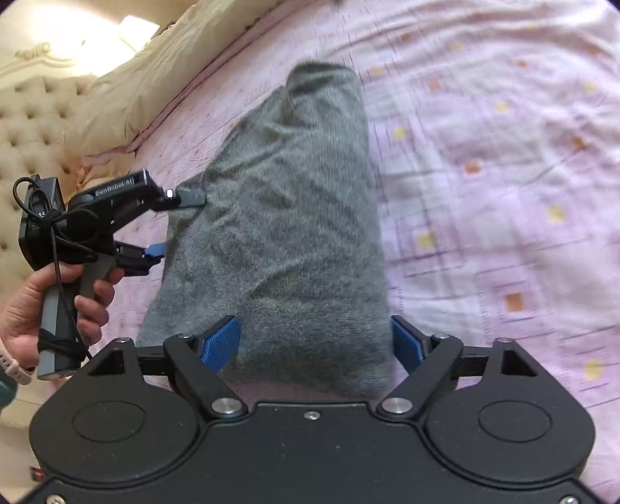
Question: Tell me: the spot at pixel (159,275) or the pink bed seen at (504,155), which is nearer the camera?
Answer: pink bed seen at (504,155)

Question: How far away does the folded grey garment seen at (287,217) sit from the point where this was shot (inches)? Digits only.
Answer: 7.0

Question: How far does the spot at pixel (101,281) lie from the point of view of this shot (inches)? Digits only.
Answer: 8.3

Question: closer one? the spot at pixel (246,366) / the spot at pixel (202,352)
Answer: spot at pixel (202,352)

Question: Determine whether the spot at pixel (150,164) is positioned farther from the camera than the spot at pixel (412,298).
Answer: yes

Question: I'd like the distance from the camera to the spot at pixel (341,354). In inches, please. Digits only.
Answer: 5.5

Question: Not the pixel distance, the real one: how far is the folded grey garment seen at (287,217) from the pink bed seen at (504,155) (inches)? Digits only.
Answer: 5.6

